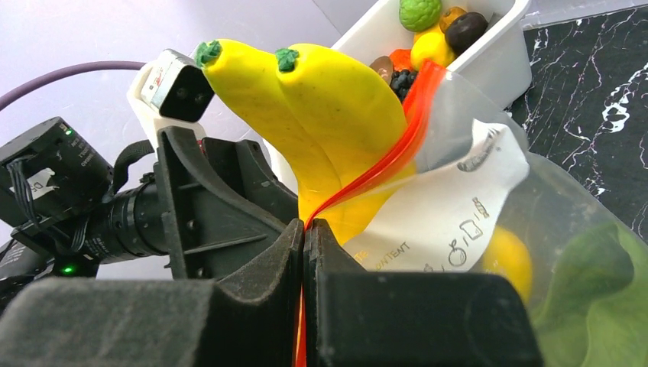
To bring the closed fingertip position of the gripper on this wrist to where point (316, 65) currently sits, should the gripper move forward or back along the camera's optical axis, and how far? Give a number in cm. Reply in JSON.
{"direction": "back", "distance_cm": 3.7}

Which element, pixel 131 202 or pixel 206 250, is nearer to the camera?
pixel 206 250

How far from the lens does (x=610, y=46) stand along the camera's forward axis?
436mm

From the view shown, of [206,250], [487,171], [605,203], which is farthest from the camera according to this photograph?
[605,203]

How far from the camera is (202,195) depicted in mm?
208

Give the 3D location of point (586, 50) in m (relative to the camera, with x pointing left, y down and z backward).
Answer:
(-0.365, -0.189, -0.456)

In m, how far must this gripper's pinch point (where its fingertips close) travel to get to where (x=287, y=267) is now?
0.058

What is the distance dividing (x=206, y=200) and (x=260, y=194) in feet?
0.187

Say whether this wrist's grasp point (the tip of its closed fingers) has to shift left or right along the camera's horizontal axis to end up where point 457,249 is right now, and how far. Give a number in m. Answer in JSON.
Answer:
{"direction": "right", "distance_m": 0.066}

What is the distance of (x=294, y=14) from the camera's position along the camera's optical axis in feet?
2.522

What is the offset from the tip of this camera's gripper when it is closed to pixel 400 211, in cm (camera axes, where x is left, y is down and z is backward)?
(-4.3, -0.6, -0.3)

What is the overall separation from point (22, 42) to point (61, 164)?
471 mm

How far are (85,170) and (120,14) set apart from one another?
0.495 metres

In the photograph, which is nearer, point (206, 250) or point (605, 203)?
point (206, 250)

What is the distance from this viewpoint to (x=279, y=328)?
0.075 metres

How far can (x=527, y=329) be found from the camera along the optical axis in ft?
0.100

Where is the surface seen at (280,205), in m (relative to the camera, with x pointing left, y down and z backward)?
(0.034, 0.014, -0.251)

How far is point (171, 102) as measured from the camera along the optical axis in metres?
0.224

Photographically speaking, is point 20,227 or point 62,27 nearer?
point 20,227

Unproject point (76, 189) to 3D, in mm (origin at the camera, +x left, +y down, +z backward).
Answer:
(169, 2, -223)

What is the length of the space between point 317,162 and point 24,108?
620 mm

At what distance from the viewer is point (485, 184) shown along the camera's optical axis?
0.506ft

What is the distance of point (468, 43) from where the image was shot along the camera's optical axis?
47.1cm

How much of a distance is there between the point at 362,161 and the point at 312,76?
4.8 cm

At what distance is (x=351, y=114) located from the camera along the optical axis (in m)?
0.127

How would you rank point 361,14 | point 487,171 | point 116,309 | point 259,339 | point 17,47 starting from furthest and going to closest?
1. point 361,14
2. point 17,47
3. point 487,171
4. point 259,339
5. point 116,309

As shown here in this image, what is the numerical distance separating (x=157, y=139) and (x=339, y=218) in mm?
129
